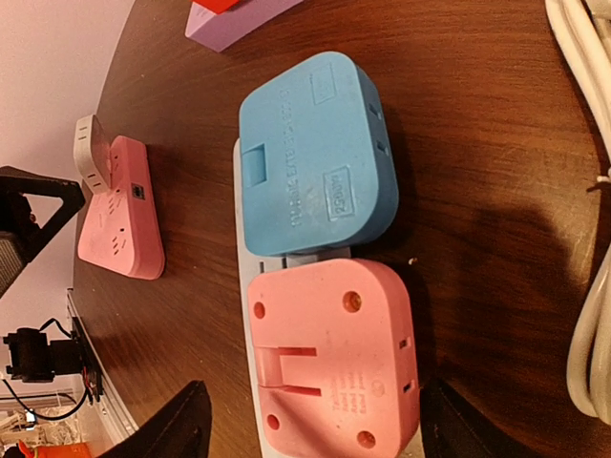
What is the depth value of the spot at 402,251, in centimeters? 12.1 cm
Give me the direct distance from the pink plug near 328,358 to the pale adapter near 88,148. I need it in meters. 0.248 m
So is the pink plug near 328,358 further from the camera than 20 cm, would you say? No
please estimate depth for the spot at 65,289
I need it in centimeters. 57.1 cm
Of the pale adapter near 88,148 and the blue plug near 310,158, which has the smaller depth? The blue plug
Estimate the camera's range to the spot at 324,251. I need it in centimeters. 10.0 cm
